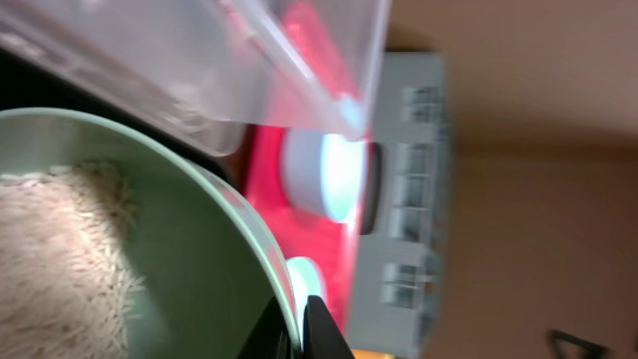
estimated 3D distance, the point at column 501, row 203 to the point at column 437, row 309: 0.331 m
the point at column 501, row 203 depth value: 1.052 m
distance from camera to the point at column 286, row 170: 0.337 m
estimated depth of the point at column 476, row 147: 1.039 m
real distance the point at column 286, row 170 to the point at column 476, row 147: 0.836 m
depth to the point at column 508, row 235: 1.030 m
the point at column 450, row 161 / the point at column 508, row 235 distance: 0.247 m
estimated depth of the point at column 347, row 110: 0.209 m
